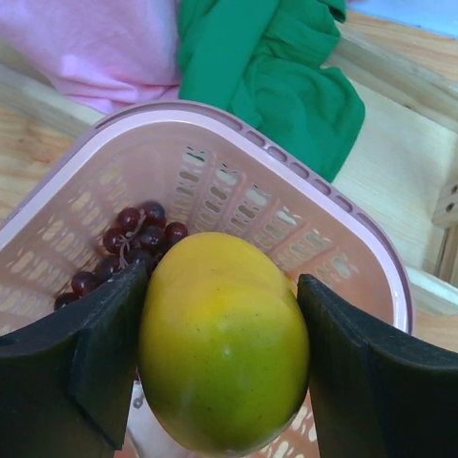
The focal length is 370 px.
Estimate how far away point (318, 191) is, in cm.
19.7
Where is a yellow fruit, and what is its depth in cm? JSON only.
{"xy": [224, 338], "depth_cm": 9.5}
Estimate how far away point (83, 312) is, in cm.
9.6
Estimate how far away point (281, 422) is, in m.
0.100
